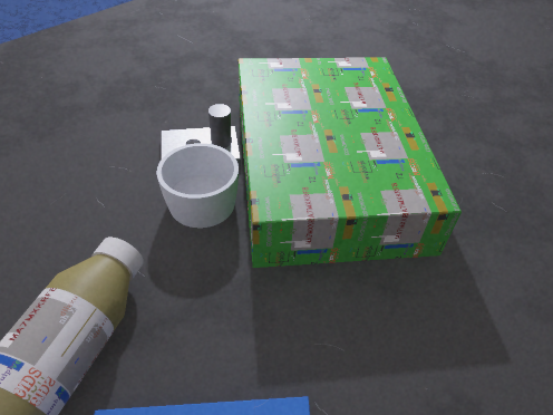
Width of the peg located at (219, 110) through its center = 2 centimetres
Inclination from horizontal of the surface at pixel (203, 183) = 0 deg
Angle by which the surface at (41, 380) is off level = 46 deg
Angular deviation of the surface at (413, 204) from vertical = 90 deg
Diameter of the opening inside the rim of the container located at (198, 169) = 5 centimetres
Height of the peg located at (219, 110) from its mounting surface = 3 centimetres
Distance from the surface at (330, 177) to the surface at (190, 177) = 12 centimetres
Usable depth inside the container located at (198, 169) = 3 centimetres
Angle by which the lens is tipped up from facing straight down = 43 deg
